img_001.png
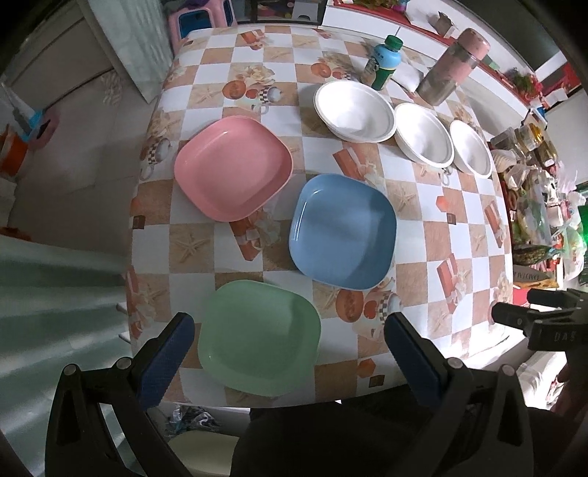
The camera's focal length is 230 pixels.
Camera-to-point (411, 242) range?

31.2 cm

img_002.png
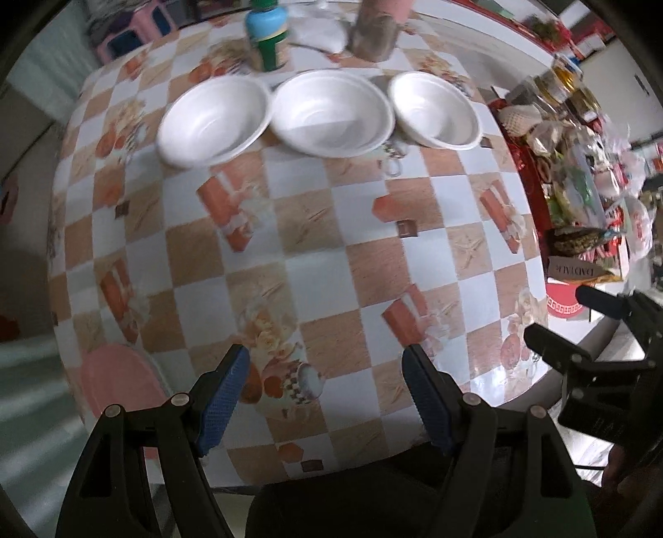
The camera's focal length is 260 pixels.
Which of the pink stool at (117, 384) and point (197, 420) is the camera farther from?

the pink stool at (117, 384)

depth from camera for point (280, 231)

25.0 cm

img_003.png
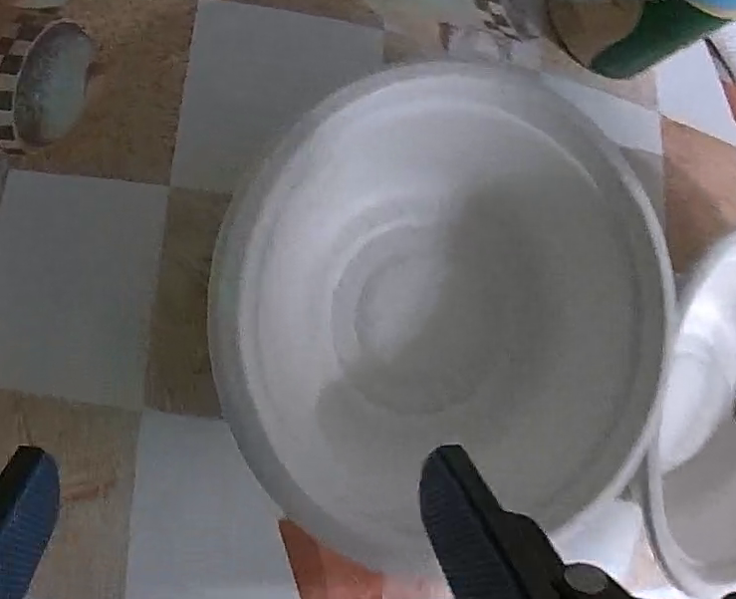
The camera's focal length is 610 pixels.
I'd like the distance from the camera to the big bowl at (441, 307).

19.0 cm

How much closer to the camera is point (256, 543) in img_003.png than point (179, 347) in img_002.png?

6.5 cm

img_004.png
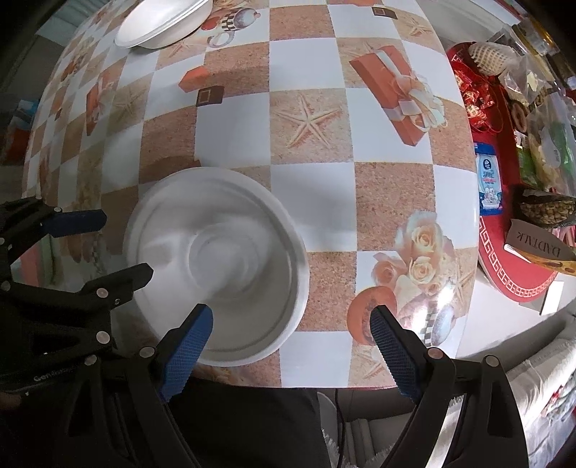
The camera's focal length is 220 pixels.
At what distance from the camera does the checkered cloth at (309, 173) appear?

15.2 cm

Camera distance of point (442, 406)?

3.9 cm

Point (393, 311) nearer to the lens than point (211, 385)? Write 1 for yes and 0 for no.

1

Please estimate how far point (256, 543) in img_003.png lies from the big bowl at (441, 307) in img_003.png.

9.1 cm

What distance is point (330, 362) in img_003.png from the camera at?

17.9 cm

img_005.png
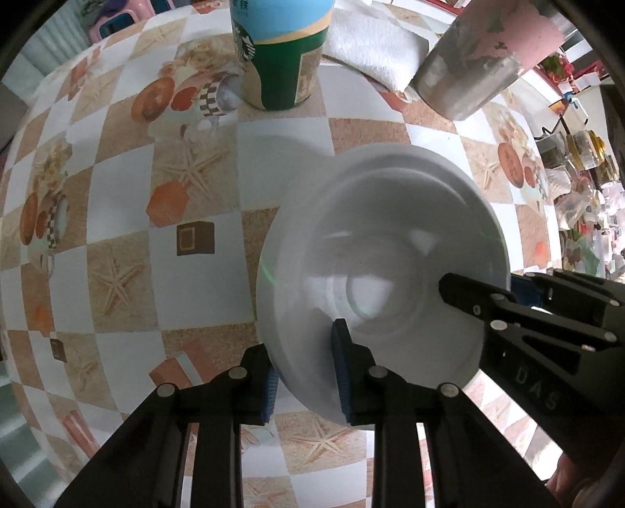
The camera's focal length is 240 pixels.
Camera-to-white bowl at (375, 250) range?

13.4 cm

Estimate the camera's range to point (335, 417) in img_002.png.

25.0 cm

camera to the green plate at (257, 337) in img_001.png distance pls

27.7 cm

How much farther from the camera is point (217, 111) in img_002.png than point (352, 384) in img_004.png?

6.6 cm

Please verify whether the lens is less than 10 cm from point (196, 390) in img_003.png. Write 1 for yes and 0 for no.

0

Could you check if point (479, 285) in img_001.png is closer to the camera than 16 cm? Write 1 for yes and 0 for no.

0

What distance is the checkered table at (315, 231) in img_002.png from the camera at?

25.3 cm

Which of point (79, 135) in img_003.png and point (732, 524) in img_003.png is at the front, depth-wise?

point (79, 135) in img_003.png

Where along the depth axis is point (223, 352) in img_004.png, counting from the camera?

13.7 cm

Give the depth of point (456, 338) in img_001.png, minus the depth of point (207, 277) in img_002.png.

6.2 cm

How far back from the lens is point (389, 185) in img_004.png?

14.6 cm

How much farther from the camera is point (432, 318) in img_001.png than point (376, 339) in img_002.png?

4.6 cm

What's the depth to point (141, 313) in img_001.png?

26.1 cm

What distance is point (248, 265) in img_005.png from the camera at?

13.4 cm

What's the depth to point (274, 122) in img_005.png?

13.9 cm

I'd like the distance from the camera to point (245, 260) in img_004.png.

16.5 cm

